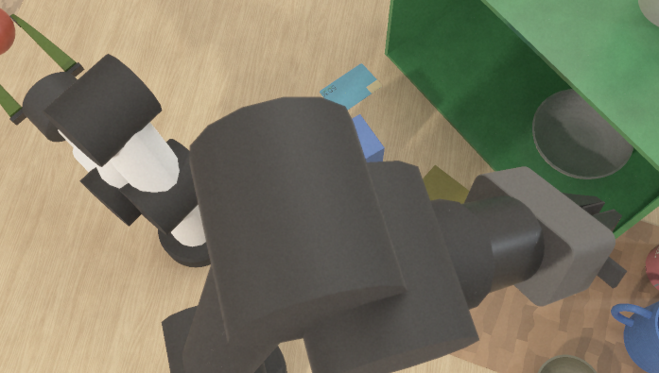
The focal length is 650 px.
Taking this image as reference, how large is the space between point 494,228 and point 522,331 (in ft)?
1.640

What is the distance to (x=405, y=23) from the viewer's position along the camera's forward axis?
995 mm

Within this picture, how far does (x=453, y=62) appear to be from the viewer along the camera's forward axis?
1033mm

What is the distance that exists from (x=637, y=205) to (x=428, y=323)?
2.319 feet

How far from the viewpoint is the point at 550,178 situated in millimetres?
956

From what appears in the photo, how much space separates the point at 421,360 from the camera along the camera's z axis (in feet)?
1.344

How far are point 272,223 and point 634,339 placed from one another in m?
0.691

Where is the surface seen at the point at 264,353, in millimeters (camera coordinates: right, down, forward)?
(-52, 134, 519)

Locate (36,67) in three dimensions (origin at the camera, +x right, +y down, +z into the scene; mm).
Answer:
(-473, -192, 1053)

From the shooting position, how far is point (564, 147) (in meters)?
0.970

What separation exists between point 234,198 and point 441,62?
0.759 m

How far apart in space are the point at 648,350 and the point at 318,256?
663mm

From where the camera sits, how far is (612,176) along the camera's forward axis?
3.136 feet

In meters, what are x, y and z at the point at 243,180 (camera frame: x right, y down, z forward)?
(-0.045, -0.003, 0.337)

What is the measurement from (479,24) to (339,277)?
84.1cm

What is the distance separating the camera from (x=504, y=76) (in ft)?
3.353

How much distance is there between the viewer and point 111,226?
94.9cm

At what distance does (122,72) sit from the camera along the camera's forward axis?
0.639 metres
